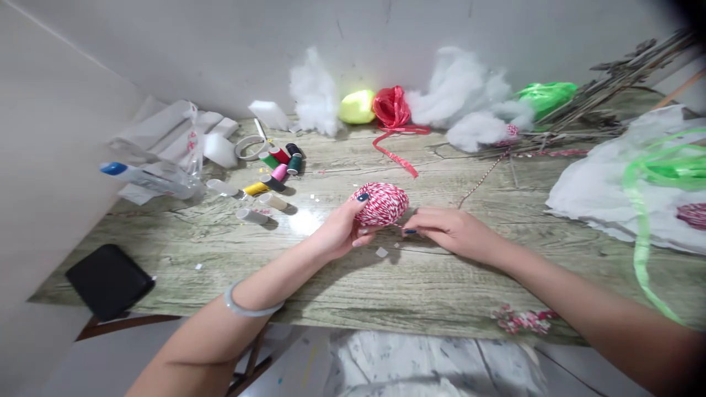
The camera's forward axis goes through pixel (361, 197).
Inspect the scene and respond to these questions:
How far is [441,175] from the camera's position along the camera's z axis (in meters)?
0.331

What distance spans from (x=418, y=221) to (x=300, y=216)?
0.211m

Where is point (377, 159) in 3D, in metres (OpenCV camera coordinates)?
(0.033, -0.107, 0.368)

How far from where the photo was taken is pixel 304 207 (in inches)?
12.80

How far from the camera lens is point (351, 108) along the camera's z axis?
15.47 inches

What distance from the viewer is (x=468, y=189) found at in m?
0.307

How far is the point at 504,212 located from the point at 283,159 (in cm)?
42.7

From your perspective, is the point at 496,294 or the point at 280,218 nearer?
the point at 496,294

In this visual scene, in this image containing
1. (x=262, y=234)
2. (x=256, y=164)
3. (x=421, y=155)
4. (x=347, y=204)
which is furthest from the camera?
(x=256, y=164)

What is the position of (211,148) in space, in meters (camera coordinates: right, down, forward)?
(-0.319, -0.136, 0.364)

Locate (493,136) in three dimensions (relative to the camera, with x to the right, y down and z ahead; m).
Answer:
(0.222, -0.137, 0.294)

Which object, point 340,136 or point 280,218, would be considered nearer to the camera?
point 280,218

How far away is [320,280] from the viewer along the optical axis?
0.259 metres

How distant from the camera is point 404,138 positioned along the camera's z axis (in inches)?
15.49

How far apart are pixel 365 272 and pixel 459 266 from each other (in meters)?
0.133

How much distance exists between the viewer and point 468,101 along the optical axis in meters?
0.321

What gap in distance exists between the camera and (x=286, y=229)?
1.003ft

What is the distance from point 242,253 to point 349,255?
0.599ft

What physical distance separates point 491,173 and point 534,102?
202 mm

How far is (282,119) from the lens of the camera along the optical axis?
1.378ft

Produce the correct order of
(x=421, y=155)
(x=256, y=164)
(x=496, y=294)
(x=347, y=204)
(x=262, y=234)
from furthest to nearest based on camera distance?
(x=256, y=164) → (x=421, y=155) → (x=262, y=234) → (x=496, y=294) → (x=347, y=204)

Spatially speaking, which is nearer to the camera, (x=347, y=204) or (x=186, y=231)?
(x=347, y=204)

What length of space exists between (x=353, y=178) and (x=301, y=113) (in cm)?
25.4
